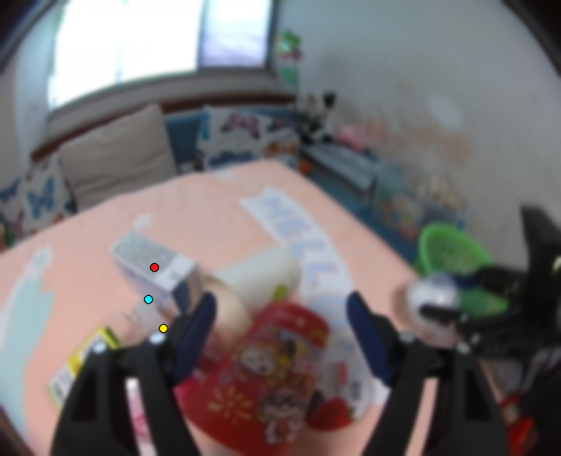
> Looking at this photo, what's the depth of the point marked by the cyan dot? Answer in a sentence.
I'd estimate 207 mm.
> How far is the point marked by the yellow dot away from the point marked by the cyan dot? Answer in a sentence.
I get 67 mm.
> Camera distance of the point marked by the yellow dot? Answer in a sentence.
The camera is 160 mm from the point marked by the yellow dot.
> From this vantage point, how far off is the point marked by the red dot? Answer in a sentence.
The point marked by the red dot sits about 176 mm away.
